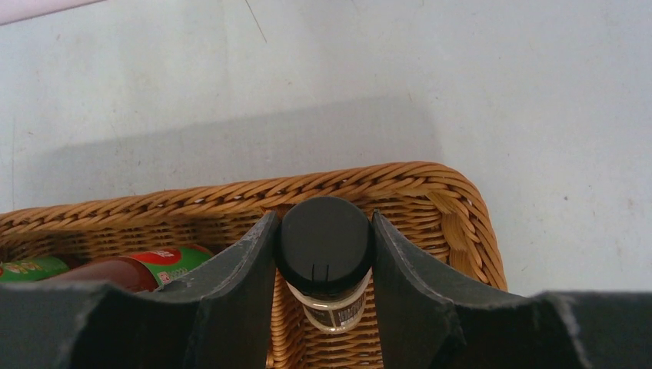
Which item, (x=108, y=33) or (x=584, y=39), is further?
(x=108, y=33)

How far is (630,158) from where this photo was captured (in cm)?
22.1

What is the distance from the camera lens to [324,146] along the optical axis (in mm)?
259

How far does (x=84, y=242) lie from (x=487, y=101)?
13.60 inches

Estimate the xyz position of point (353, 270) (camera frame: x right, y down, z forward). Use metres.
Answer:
(0.008, 0.028, 0.109)

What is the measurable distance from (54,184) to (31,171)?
0.094ft

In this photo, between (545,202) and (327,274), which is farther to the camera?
(545,202)

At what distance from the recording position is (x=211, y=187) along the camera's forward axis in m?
0.209

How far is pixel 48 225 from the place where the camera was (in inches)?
8.99

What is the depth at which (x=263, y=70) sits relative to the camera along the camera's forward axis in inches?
10.74

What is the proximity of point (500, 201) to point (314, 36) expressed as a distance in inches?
7.50

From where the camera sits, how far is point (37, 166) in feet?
1.003

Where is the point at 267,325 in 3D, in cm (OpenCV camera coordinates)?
(-2.0, 4.5, 10.6)

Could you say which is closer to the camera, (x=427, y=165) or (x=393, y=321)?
(x=393, y=321)

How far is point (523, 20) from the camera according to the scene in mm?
240

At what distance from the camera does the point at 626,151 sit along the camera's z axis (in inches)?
8.74

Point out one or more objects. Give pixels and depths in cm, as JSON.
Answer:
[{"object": "black-capped bottle", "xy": [324, 244], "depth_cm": 11.4}, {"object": "table", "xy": [539, 92], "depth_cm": 23.4}, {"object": "tray", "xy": [384, 175], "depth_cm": 18.9}]

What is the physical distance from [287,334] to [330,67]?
196 millimetres
